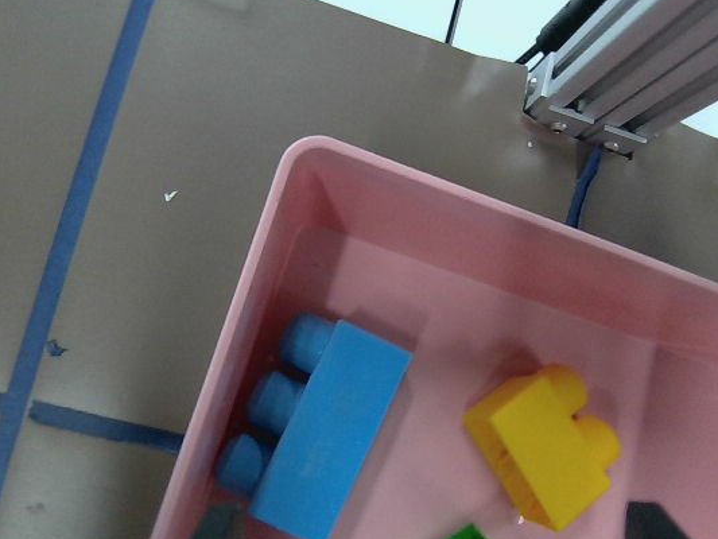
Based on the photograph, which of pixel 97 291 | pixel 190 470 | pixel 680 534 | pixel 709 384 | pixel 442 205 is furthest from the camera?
pixel 709 384

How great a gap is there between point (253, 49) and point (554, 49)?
0.161 metres

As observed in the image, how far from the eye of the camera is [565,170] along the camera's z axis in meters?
0.356

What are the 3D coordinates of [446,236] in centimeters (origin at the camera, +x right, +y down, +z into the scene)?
(4.1, -1.5, 28.8)

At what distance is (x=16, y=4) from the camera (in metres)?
0.336

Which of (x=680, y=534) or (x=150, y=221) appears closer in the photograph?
(x=680, y=534)

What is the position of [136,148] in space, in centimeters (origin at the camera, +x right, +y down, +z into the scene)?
(-11.7, -6.3, 33.6)

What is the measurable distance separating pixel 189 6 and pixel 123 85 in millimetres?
56

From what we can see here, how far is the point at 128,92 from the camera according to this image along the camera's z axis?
13.31 inches

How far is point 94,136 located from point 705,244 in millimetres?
349

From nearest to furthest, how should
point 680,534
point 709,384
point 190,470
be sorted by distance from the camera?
point 680,534 → point 190,470 → point 709,384

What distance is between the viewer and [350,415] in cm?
29.1

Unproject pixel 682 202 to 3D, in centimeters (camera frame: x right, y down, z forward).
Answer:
(19.2, -4.0, 36.2)

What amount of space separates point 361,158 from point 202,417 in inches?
4.30

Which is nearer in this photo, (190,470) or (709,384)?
(190,470)

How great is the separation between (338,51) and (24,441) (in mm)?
262

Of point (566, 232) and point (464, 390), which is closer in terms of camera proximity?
point (566, 232)

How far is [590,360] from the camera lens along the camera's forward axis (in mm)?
347

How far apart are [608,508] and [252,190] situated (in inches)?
10.48

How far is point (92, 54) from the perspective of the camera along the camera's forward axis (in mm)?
338

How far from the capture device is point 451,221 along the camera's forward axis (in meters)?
0.265

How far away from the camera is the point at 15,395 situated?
322mm

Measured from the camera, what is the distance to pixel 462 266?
12.85 inches
